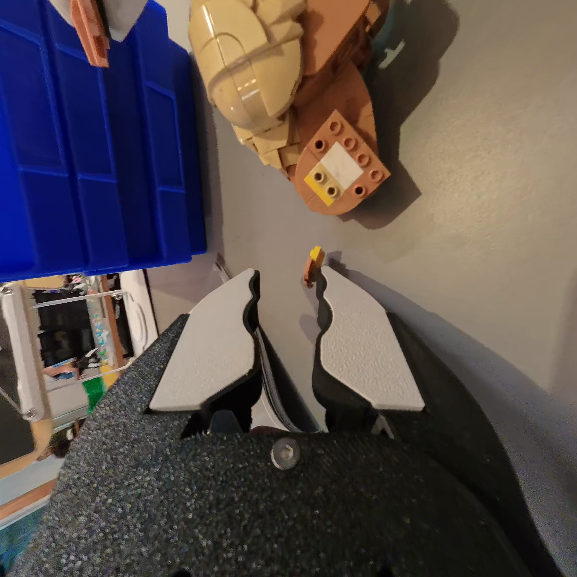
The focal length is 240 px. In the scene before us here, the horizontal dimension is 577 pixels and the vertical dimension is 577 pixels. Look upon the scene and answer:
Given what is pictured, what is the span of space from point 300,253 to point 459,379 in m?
0.112

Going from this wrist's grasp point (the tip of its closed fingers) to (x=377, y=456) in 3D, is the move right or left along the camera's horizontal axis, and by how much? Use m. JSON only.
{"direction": "right", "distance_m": 0.019}

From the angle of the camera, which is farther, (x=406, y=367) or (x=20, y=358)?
(x=20, y=358)

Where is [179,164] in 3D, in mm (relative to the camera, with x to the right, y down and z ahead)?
(-94, -107, 209)

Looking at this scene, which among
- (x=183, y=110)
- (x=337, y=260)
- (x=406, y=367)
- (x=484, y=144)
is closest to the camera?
(x=406, y=367)

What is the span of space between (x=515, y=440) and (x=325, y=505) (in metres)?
0.109

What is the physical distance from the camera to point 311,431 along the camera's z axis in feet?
0.607

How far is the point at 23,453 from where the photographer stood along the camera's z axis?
0.359m

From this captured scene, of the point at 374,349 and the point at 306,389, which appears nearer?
the point at 374,349

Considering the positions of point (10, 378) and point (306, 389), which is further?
point (10, 378)

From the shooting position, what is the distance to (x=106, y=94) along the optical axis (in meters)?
0.174

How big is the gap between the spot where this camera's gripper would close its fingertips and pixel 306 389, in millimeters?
96

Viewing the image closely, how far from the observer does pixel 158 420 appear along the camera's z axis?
5.9 cm

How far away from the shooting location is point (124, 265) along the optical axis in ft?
0.610

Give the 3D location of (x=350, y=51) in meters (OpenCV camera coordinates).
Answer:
(0.023, -0.089, 0.091)

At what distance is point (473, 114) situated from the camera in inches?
3.78

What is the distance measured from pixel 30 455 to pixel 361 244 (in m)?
0.557

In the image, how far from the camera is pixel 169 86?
7.85 inches

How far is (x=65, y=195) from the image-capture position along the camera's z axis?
0.160 m

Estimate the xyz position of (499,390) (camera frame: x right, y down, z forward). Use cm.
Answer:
(9.0, 4.3, 10.3)

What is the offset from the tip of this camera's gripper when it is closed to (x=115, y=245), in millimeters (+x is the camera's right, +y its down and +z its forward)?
(-129, -23, 37)

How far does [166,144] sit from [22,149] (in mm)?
89

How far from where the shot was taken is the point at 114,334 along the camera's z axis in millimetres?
1382

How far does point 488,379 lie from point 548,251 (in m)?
0.056

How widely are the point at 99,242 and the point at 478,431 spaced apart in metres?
0.226

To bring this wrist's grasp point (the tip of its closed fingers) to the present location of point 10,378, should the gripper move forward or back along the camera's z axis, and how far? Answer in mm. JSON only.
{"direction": "forward", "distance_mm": 220}

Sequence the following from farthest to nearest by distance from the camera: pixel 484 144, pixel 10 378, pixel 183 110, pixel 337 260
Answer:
1. pixel 10 378
2. pixel 183 110
3. pixel 337 260
4. pixel 484 144
